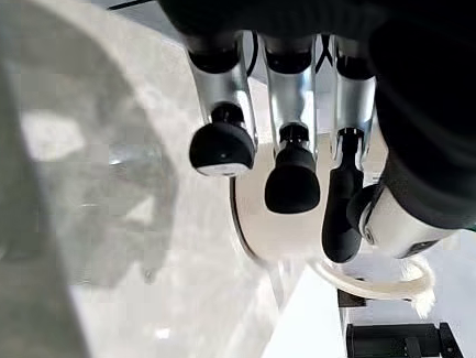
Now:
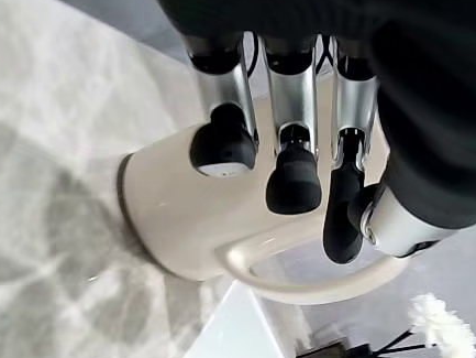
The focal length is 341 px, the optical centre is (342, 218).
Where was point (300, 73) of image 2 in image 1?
on the gripper
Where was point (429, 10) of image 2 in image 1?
on the gripper
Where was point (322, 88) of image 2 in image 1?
hidden
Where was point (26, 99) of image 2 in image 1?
hidden
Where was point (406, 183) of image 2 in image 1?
on the gripper
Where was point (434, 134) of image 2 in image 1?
on the gripper
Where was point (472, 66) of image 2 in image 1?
on the gripper
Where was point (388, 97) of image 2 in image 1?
on the gripper
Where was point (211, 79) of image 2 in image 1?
on the gripper
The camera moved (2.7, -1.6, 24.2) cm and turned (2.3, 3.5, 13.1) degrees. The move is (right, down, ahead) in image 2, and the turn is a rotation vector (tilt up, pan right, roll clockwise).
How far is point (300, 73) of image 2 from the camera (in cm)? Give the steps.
Same point in image 1: it moves with the camera, so can't triangulate
Depth by eye ≈ 12.6 cm
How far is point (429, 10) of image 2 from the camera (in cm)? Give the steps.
Same point in image 1: it moves with the camera, so can't triangulate
Depth by eye ≈ 4.7 cm
